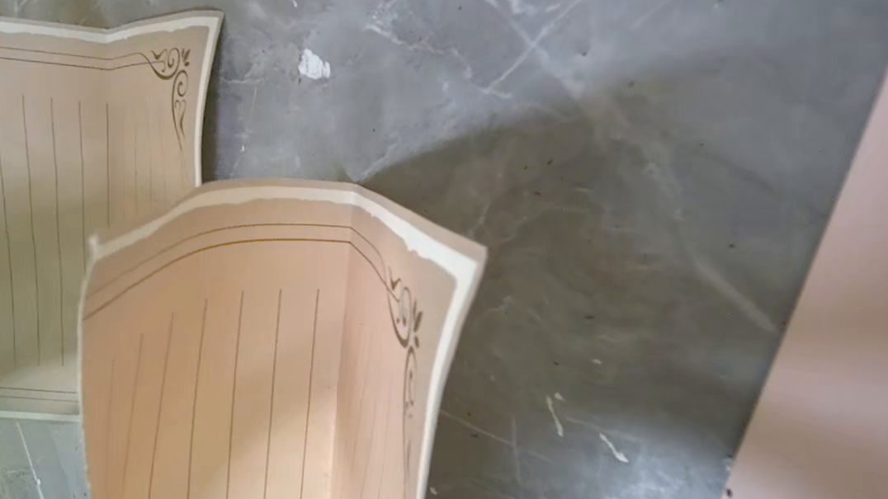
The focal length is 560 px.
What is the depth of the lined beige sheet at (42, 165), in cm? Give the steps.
Actual size ≈ 18.1 cm
Edge pixels: (36, 414), (46, 24)
Apparent size = sqrt((46 - 36)^2 + (414 - 24)^2) = 390 px
Distance = focal length * actual size / apparent size = 560 * 18.1 / 390 = 26.0 cm
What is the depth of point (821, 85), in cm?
10.2
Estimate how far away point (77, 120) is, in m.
0.267
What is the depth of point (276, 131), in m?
0.198
